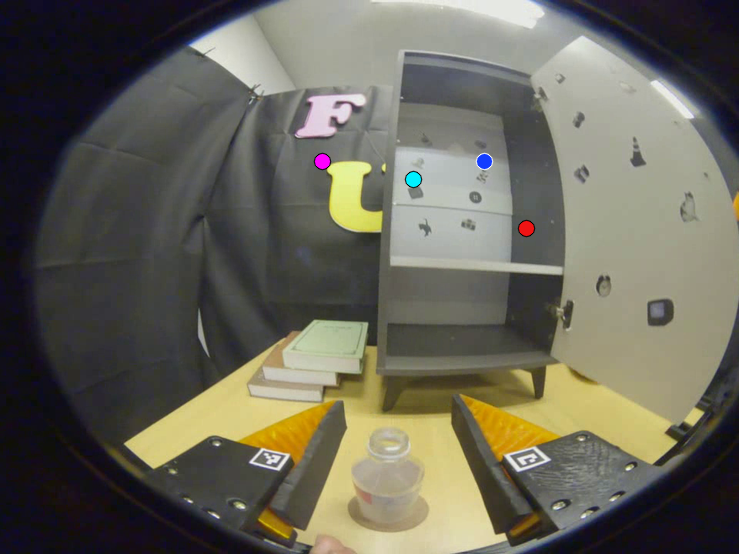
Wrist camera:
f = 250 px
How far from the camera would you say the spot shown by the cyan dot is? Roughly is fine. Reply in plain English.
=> Estimated at 68 cm.
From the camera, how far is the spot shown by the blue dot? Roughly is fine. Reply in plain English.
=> Its depth is about 65 cm.
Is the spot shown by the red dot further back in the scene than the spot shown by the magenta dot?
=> No.
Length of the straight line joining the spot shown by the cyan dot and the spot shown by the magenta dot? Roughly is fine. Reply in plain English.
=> Close to 44 cm.
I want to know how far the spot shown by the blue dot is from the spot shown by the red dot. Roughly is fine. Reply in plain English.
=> Estimated: 30 cm.
